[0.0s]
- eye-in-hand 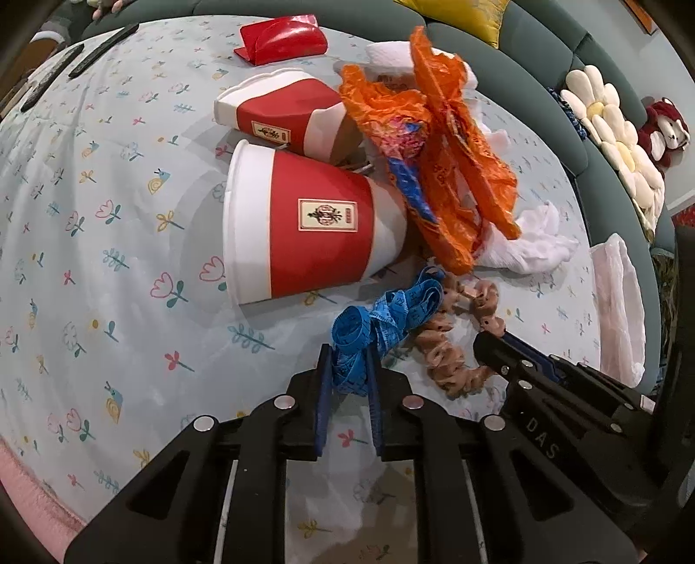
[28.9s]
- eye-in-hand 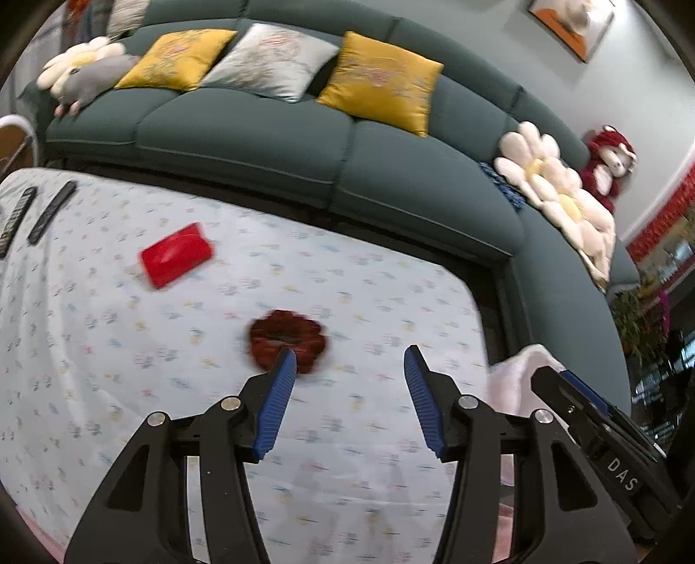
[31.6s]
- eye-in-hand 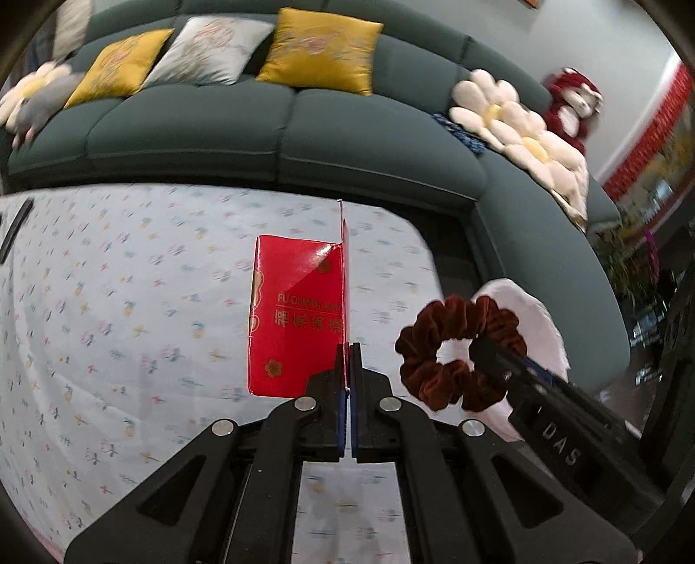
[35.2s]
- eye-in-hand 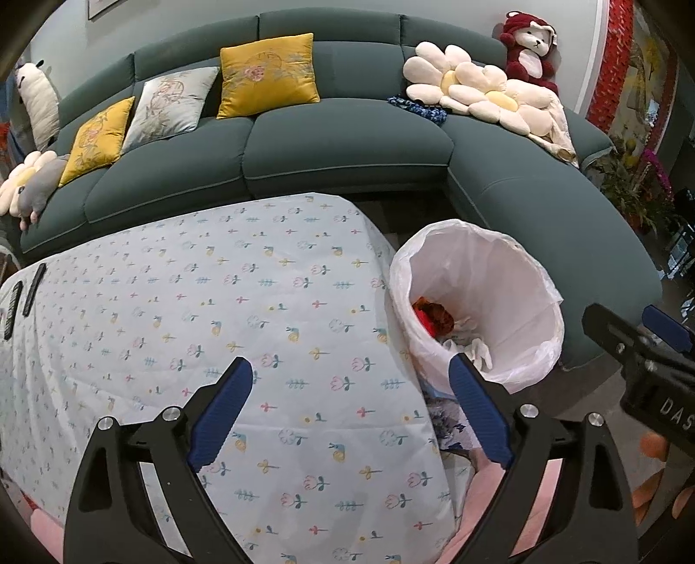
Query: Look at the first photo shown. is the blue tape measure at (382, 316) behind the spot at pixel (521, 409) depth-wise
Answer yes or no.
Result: yes
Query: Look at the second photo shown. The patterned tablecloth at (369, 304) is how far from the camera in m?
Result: 0.361 m
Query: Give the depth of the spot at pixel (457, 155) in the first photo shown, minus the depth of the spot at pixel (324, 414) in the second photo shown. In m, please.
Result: -0.126 m
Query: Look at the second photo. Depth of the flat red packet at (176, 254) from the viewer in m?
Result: 0.272 m
